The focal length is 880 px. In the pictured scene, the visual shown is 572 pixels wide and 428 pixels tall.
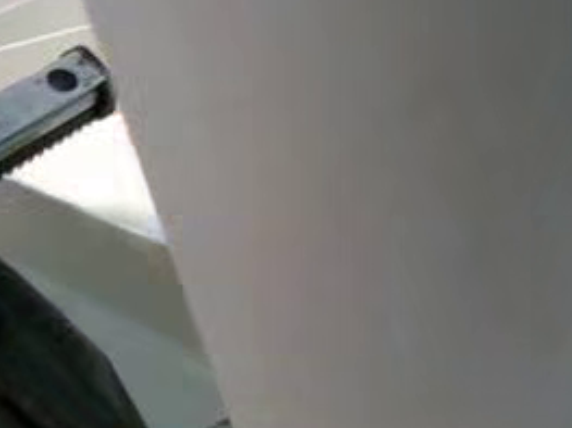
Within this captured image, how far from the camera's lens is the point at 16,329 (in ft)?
0.445

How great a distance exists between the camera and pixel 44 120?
0.153 m

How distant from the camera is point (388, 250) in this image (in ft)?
0.166

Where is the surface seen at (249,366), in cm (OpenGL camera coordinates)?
(-0.2, -1.0, -5.6)

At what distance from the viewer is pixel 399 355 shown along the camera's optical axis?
51mm

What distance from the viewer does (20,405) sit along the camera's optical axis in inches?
5.09

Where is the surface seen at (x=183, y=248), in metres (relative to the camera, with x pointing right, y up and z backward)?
(-0.006, -0.002, -0.057)

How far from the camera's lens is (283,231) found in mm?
52

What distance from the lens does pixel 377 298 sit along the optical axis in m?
0.051

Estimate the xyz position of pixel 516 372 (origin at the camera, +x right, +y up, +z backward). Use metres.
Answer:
(0.014, -0.009, -0.050)

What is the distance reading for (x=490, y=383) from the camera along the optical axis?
0.051 metres

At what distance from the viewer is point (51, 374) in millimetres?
132
